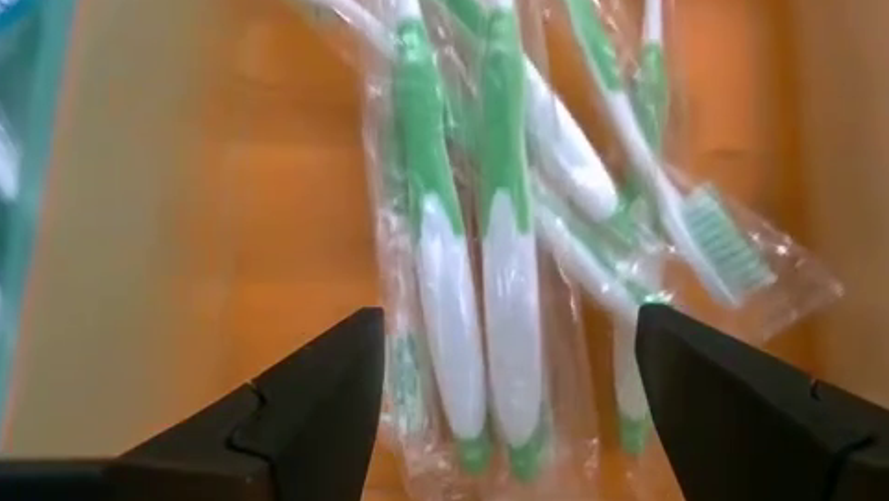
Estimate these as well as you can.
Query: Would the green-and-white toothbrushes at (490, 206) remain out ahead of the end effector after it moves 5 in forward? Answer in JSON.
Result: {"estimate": false}
